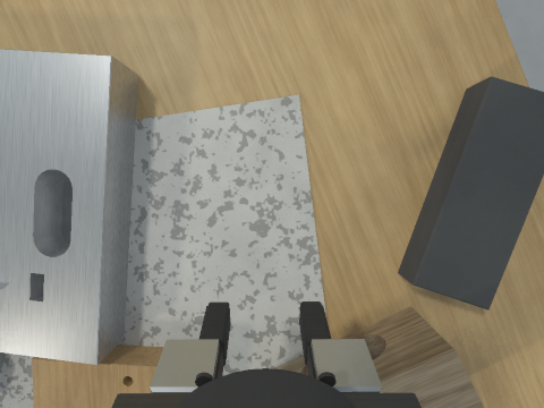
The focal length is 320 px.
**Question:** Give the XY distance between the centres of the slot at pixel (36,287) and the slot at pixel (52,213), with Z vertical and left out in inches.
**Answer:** 1.9

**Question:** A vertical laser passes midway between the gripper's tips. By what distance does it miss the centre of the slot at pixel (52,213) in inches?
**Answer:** 5.4

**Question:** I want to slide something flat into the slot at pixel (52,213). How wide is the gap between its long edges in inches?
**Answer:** 1.0

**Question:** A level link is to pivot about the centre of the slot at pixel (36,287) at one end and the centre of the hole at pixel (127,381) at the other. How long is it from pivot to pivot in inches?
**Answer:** 3.3

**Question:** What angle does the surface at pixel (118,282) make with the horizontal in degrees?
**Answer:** 90

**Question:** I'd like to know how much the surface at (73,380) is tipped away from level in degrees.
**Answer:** 0

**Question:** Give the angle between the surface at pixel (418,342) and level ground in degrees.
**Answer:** 90

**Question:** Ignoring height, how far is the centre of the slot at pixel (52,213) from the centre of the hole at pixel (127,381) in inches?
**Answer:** 4.6

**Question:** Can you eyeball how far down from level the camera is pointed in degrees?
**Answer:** 85

